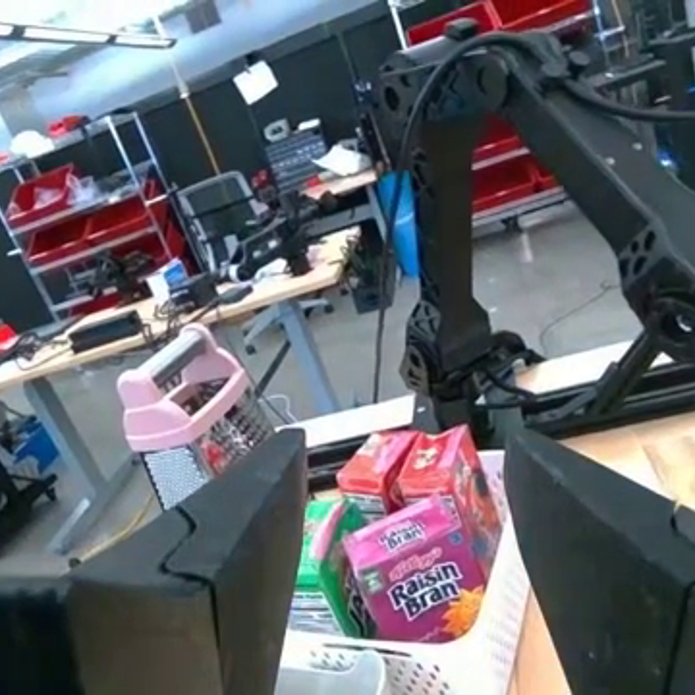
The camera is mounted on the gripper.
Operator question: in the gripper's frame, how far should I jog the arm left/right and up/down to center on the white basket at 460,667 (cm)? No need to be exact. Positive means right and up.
5, -25

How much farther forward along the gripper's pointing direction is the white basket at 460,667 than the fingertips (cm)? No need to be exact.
19

